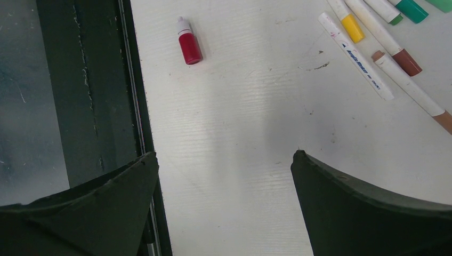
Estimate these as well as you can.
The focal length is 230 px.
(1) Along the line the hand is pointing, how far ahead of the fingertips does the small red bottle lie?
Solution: roughly 7.1 inches
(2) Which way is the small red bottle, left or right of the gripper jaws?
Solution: left
